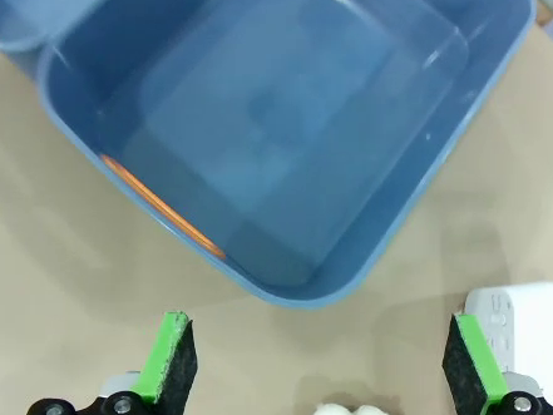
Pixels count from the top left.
What is the distance between pixel 356,167 and pixel 258,172, measured point to point? I need it in cm.
Roughly 6.6 cm in a straight line.
What distance is pixel 162,45 from the camera at? I need it in cm.
Somewhere near 30.2 cm.
Estimate depth: pixel 267,68. I need it in cm.
31.2 cm.
Depth to pixel 16,11, please. I need it in cm.
It's 30.4 cm away.
i need the depth for pixel 258,172
I need it in cm.
It's roughly 29.9 cm from the lens.
Need depth of pixel 59,371 from the camera. I need it in cm.
The depth is 27.1 cm.
Depth to pixel 356,167, please. I need it in cm.
Approximately 30.5 cm.
